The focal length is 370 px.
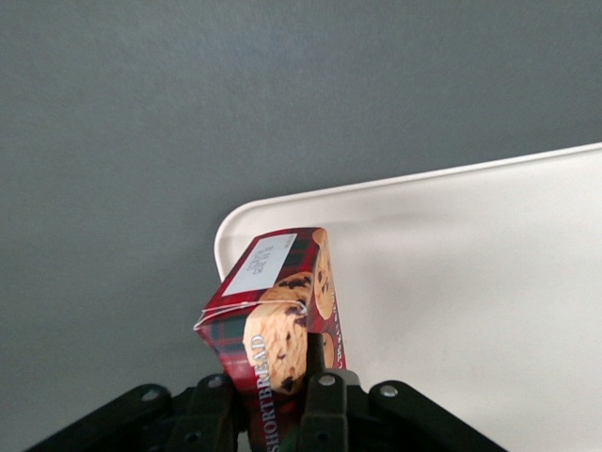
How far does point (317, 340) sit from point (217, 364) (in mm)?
177

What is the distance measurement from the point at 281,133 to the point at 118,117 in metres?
0.108

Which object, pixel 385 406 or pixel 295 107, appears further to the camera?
pixel 295 107

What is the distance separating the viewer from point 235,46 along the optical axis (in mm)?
228

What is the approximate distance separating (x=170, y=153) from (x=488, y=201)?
22.3 cm

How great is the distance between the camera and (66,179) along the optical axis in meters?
0.252

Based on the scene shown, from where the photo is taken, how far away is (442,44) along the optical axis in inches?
8.98

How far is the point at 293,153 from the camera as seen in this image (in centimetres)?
24.7

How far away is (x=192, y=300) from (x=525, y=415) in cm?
28.5

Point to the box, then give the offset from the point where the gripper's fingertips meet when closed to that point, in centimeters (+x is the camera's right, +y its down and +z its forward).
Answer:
(273, 321), offset (0.3, -2.4, -4.9)

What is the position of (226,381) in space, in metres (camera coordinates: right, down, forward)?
(-0.025, 0.049, 0.118)

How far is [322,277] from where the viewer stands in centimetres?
16.4

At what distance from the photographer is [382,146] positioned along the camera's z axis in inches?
9.68

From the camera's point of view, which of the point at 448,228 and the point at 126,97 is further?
the point at 448,228

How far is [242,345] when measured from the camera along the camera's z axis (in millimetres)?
115

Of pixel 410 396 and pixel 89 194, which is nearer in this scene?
pixel 410 396

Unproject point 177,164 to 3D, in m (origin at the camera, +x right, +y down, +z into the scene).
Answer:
(-0.087, -0.046, 0.249)

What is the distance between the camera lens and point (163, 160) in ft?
0.816
